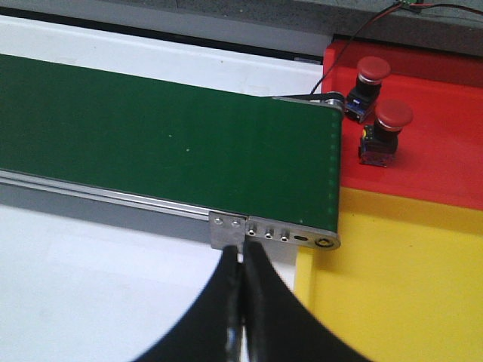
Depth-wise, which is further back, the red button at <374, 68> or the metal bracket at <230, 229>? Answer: red button
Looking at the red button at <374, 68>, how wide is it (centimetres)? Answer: 3.8
